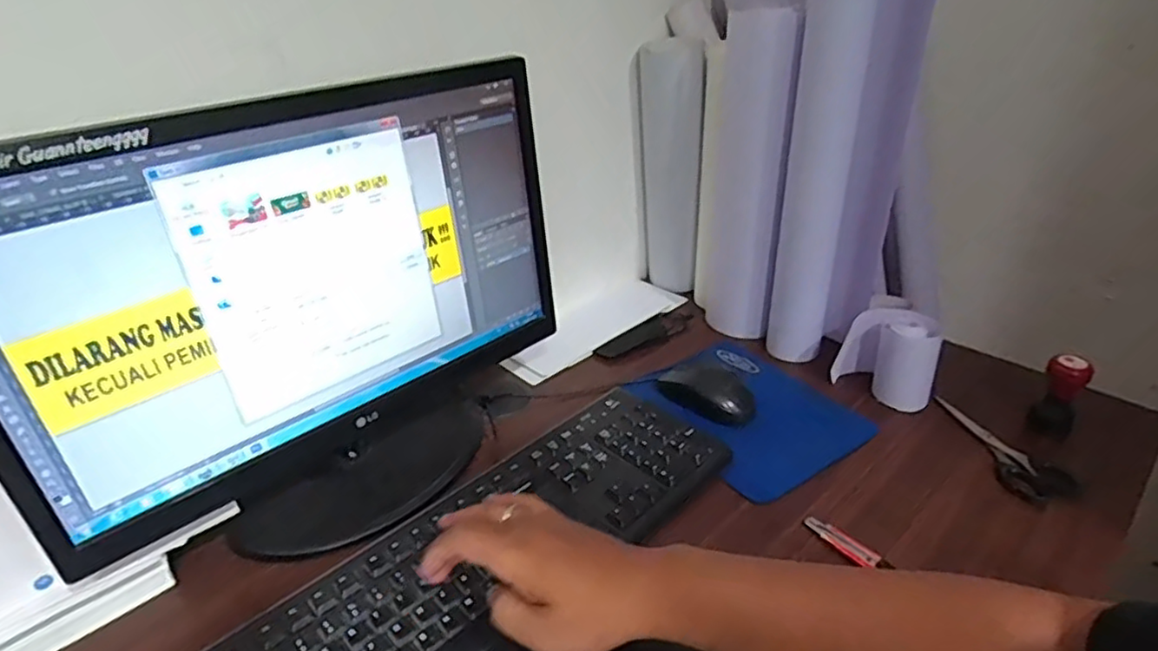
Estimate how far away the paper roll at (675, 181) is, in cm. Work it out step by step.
Opposite edges: (670, 38), (670, 291)
True size ≈ 33.7 cm
Apparent size = 291 − 38 = 253 px
Focal length ≈ 650 px
Depth = focal length × true size ÷ apparent size = 650 × 33.7 ÷ 253 = 86.6 cm
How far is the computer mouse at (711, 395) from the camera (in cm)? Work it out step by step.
Opposite edges: (663, 373), (753, 418)
True size ≈ 10.7 cm
Apparent size = √((753 − 663)² + (418 − 373)²) = 101 px
Depth = focal length × true size ÷ apparent size = 650 × 10.7 ÷ 101 = 68.9 cm
